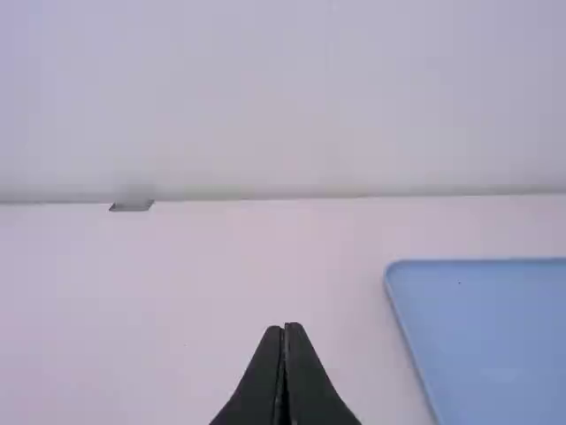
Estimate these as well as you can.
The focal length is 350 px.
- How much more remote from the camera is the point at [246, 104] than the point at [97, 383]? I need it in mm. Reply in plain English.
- In this image, the point at [246, 104] is behind the point at [97, 383] by roughly 228 millimetres.
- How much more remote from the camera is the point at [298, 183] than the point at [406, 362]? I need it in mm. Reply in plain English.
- In this image, the point at [298, 183] is behind the point at [406, 362] by roughly 280 millimetres.
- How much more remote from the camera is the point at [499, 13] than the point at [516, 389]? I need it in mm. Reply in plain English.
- In this image, the point at [499, 13] is behind the point at [516, 389] by roughly 180 millimetres.
